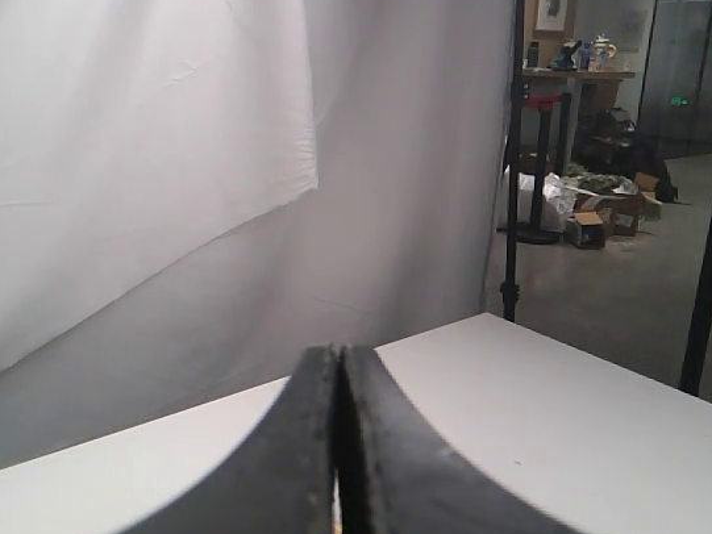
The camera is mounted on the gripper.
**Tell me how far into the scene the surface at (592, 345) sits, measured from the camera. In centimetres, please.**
The camera is 246 centimetres from the surface at (592, 345).

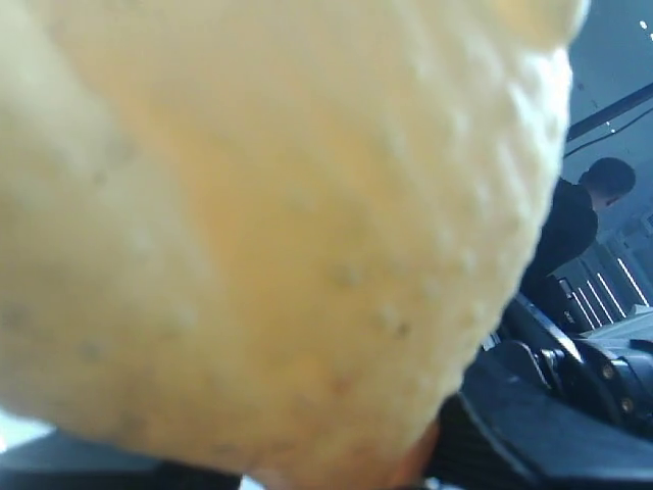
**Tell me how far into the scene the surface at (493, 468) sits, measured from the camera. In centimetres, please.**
The camera is 8 centimetres from the surface at (493, 468).

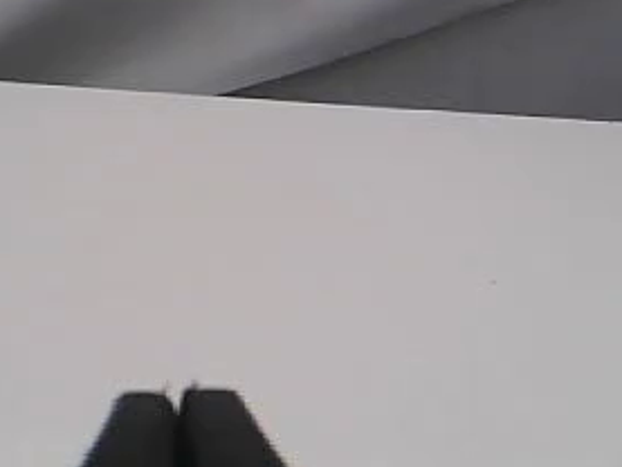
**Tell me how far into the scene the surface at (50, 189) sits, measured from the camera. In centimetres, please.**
The camera is 56 centimetres from the surface at (50, 189).

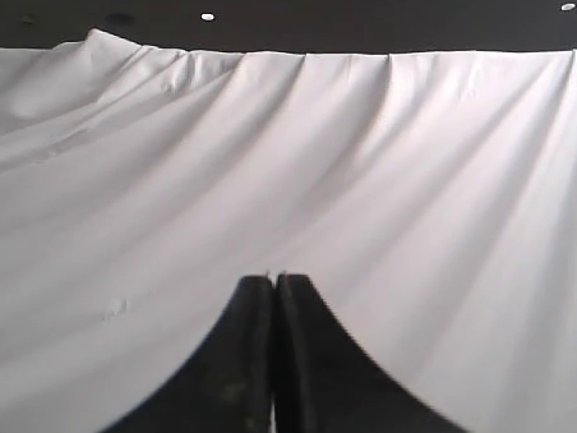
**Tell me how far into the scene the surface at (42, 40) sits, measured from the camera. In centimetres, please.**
The camera is 117 centimetres from the surface at (42, 40).

